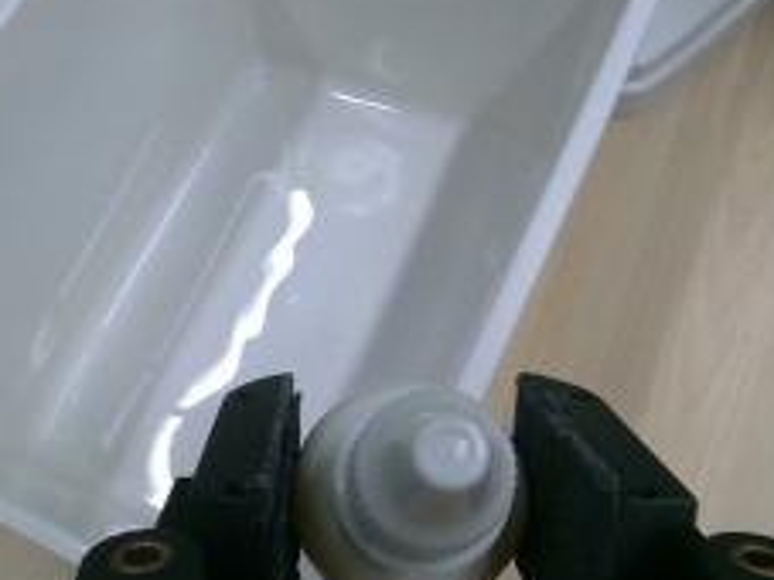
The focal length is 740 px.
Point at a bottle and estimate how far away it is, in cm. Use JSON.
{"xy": [410, 496], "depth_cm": 8.2}
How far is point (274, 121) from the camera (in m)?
0.350
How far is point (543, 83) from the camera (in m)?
0.293
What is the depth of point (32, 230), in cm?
27.9
